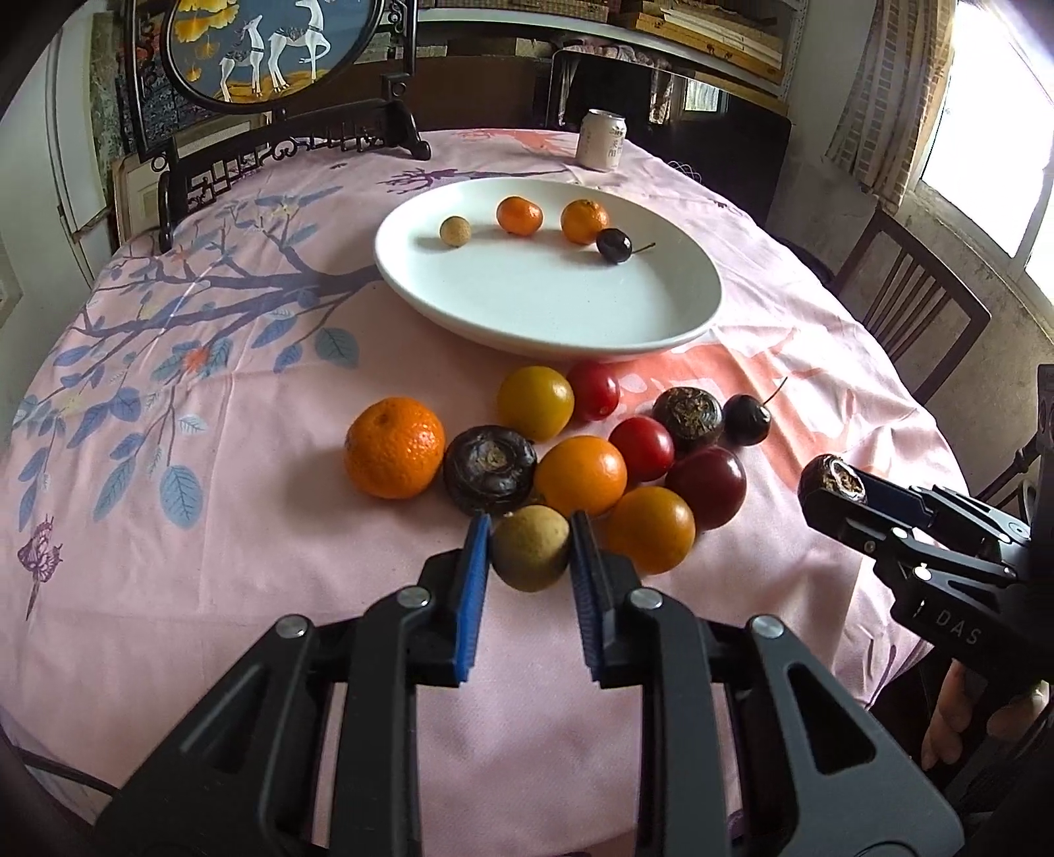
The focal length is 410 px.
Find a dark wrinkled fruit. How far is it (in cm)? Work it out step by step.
Position in the image: (488, 465)
Edge pixels: (443, 470), (534, 468)
Size in pixels = √((534 − 443)² + (470 − 468)²) = 91 px
True size ≈ 3.8 cm
Depth = focal length × true size ÷ size in pixels = 410 × 3.8 ÷ 91 = 17.1 cm
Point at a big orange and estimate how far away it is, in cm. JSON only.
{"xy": [393, 447], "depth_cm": 15.1}
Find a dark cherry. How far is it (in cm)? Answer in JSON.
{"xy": [748, 420], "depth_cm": 20.0}
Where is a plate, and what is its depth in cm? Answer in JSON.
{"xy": [539, 296], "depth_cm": 26.5}
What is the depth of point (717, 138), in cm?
155.0
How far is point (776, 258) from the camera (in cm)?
37.6
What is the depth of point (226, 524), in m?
0.15
